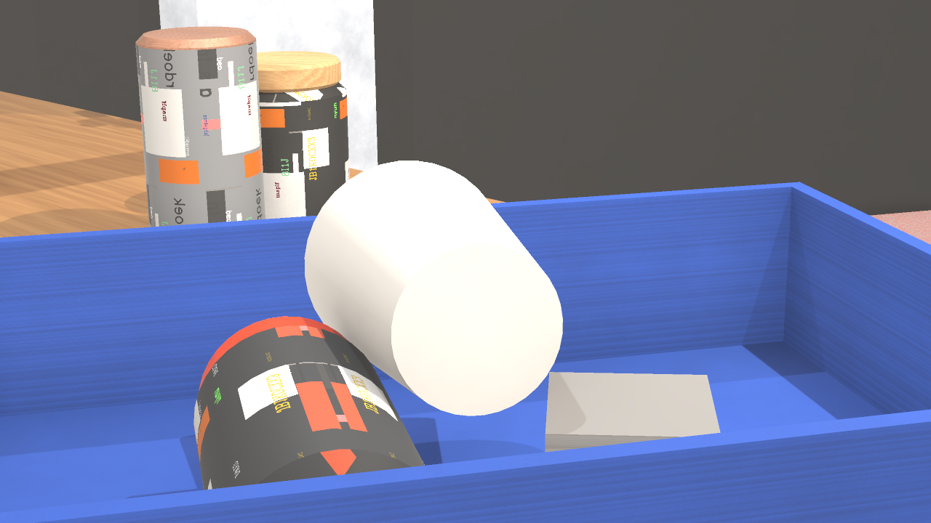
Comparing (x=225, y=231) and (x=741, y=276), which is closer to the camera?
(x=225, y=231)

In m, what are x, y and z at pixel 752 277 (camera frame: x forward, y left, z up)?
(0.635, -0.128, -0.007)

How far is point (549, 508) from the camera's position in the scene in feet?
1.157

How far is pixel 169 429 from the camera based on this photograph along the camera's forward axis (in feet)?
1.826

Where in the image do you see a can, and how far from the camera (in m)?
(201,125), 0.775 m

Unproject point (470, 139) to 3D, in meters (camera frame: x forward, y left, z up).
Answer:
(3.243, -0.011, 0.277)

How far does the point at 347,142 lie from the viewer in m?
0.869

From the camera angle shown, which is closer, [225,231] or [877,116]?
[225,231]

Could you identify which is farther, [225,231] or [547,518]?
[225,231]

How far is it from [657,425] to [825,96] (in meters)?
3.169

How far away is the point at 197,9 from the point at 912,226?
2.088m

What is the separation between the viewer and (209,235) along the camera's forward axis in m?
0.571

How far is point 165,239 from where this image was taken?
1.862 ft

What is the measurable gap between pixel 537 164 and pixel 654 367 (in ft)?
8.865

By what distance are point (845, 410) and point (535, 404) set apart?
0.404 feet

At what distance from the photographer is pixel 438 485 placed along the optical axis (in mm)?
344

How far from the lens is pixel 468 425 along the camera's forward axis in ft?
1.829

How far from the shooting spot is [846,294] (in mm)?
586

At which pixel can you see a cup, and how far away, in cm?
[433,288], 43.2 cm
